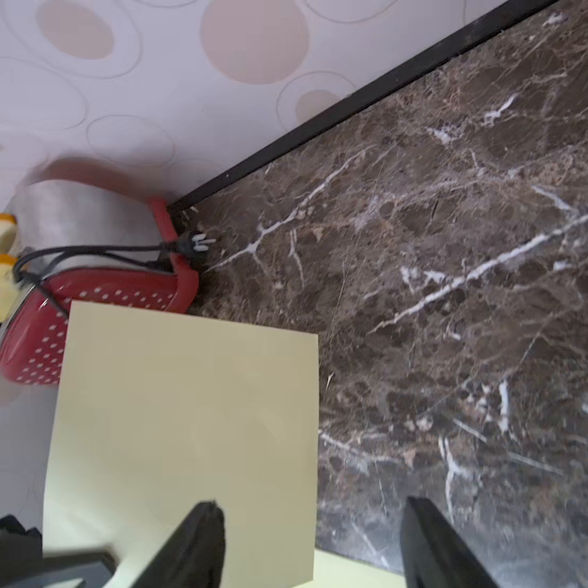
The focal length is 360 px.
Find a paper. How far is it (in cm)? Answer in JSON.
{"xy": [185, 422], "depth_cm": 23.4}
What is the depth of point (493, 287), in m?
0.308
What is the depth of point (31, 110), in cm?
38.8
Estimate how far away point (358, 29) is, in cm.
34.2
